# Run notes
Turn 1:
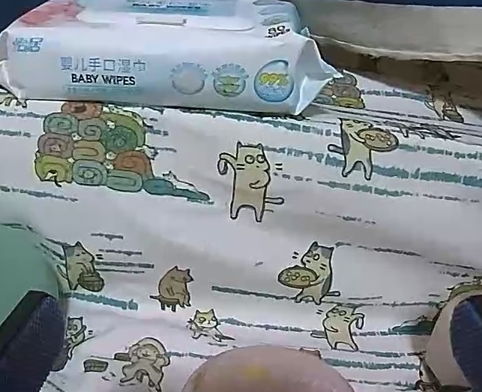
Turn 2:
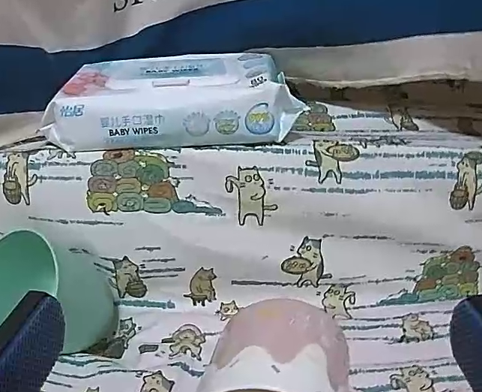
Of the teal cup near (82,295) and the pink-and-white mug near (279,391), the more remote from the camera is the teal cup.
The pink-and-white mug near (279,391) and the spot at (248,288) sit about 21 cm from each other.
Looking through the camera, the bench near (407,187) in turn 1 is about 29 cm away.
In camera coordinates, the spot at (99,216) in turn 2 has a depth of 37 cm.
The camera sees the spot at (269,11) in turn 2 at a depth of 41 cm.
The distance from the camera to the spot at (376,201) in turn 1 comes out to 29 cm.
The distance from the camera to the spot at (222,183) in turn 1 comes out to 28 cm.
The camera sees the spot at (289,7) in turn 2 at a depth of 41 cm.
